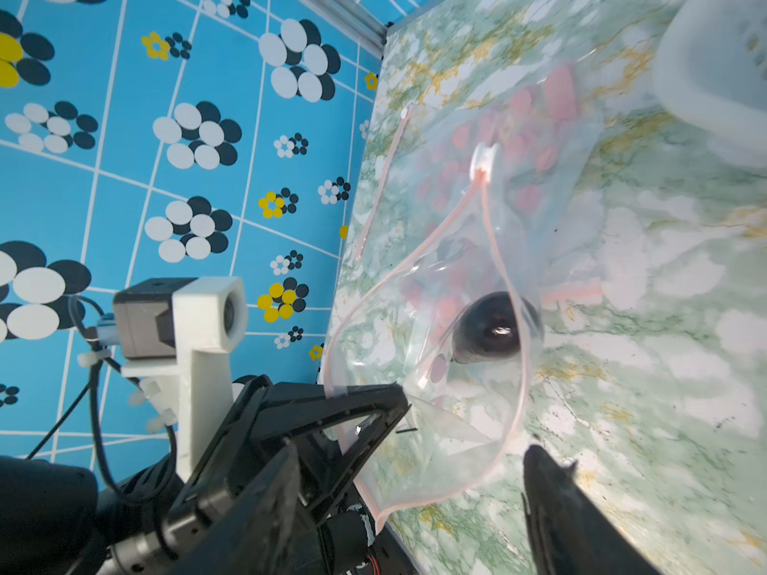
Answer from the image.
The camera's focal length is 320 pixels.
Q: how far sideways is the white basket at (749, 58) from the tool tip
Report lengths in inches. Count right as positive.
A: +7.5
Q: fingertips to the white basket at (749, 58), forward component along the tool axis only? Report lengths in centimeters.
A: 14.9
